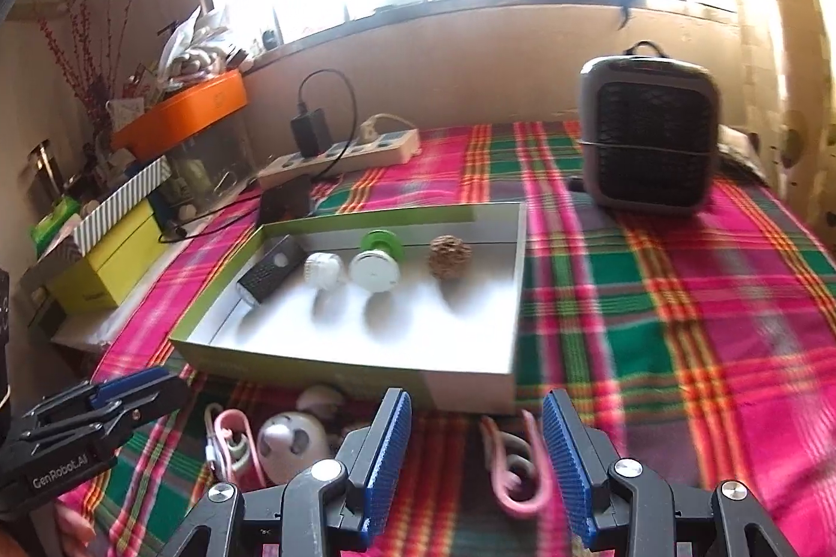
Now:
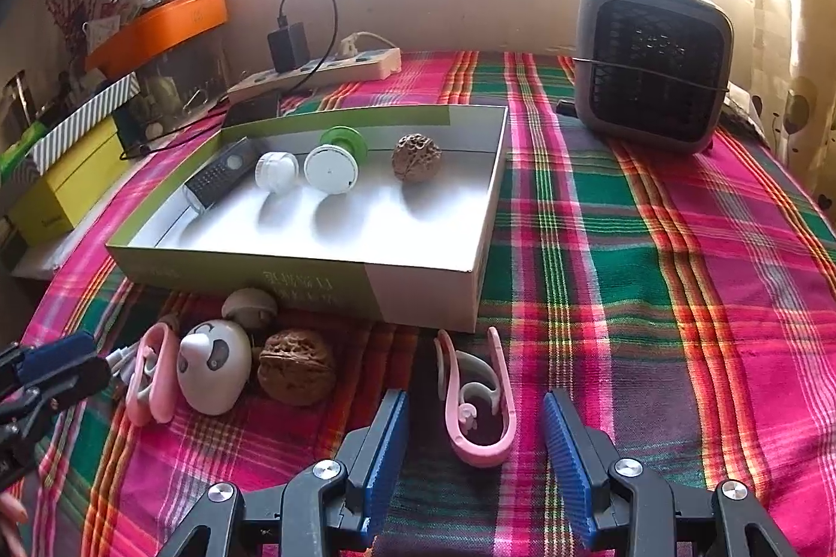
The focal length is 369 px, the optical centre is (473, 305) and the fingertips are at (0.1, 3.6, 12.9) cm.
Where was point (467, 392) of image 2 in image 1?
[508, 463]
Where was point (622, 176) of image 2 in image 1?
[630, 252]
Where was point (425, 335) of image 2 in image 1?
[471, 419]
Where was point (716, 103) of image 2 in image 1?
[710, 166]
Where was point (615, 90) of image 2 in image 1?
[618, 168]
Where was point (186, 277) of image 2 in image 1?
[254, 372]
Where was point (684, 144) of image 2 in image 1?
[685, 209]
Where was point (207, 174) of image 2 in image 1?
[258, 272]
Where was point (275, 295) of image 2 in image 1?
[343, 392]
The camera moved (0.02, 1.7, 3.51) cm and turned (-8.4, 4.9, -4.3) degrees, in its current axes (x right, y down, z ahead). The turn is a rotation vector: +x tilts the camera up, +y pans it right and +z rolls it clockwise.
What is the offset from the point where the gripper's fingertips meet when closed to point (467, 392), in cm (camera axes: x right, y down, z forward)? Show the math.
In image 1: (508, 463)
Lens distortion: too large to triangulate
Depth ~ 11.7 cm
Right of the camera = (x - centre x) * depth / focal length = (467 - 473) * 11.7 / 369 = -0.2 cm
Down from the camera = (y - centre y) * depth / focal length = (392 - 305) * 11.7 / 369 = 2.8 cm
Offset = (right, down, depth) - fingertips = (-0.2, 2.8, 11.7) - (0.1, 3.6, 12.9) = (-0.3, -0.8, -1.2) cm
Between the fingers? maybe
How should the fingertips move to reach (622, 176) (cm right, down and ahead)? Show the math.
In image 1: (630, 252)
Lens distortion: too large to triangulate
Depth ~ 22.3 cm
Right of the camera ~ 10.0 cm
Down from the camera ~ -8.7 cm
Offset = (right, down, depth) - fingertips = (10.0, -8.7, 22.3) - (0.1, 3.6, 12.9) = (9.9, -12.3, 9.4) cm
Between the fingers? no
